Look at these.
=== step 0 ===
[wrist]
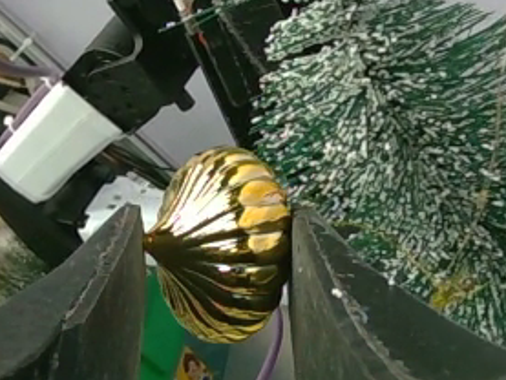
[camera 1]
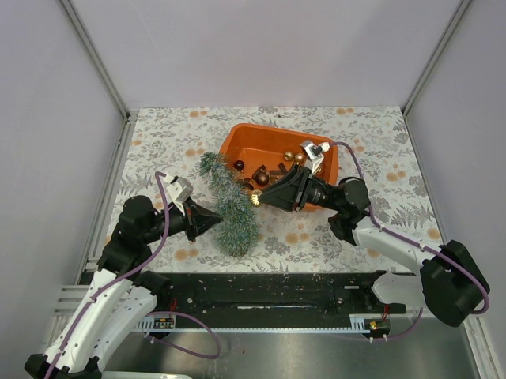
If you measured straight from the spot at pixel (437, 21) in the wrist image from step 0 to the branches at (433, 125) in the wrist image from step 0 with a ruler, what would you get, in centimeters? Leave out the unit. 2.6
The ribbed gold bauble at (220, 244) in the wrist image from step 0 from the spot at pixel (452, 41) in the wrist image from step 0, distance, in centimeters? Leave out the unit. 8.6
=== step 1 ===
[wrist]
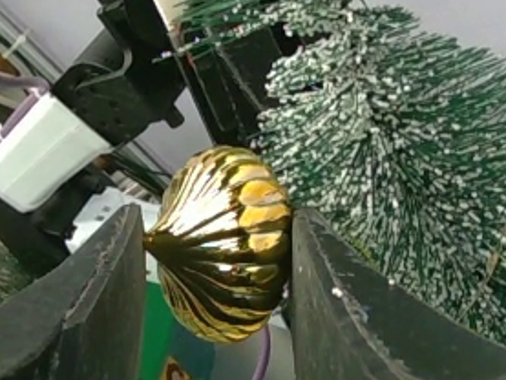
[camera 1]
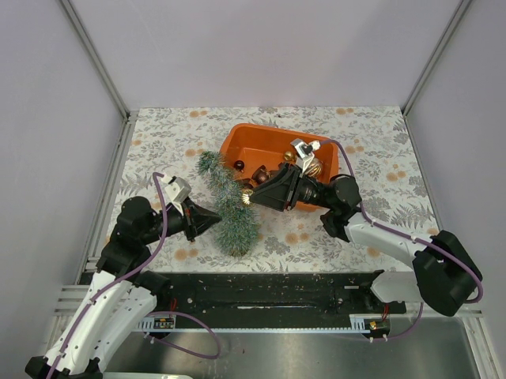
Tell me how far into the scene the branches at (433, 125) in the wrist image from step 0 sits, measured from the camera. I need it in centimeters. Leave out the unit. 18.0
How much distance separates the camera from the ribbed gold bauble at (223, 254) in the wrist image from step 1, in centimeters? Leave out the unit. 13.4
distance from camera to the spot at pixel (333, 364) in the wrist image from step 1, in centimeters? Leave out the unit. 9.4
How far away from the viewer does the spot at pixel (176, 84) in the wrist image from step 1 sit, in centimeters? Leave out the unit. 39.5
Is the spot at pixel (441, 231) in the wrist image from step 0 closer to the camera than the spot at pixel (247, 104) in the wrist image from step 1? yep
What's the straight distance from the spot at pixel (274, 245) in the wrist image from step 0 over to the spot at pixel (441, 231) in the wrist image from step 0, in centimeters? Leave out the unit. 7.1
